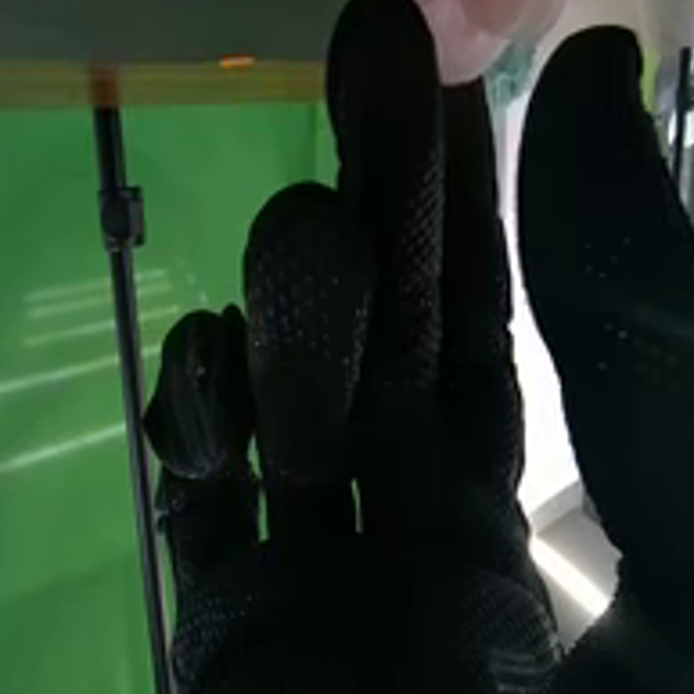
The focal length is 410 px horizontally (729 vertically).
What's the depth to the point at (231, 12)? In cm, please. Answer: Roughly 19.6cm
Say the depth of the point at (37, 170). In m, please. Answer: Roughly 0.994m
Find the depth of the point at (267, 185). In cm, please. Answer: Roughly 123.4cm
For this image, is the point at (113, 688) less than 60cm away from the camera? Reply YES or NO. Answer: NO
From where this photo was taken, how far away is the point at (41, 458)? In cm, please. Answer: Roughly 106.2cm
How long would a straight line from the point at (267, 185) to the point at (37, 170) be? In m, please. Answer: Roughly 0.577m
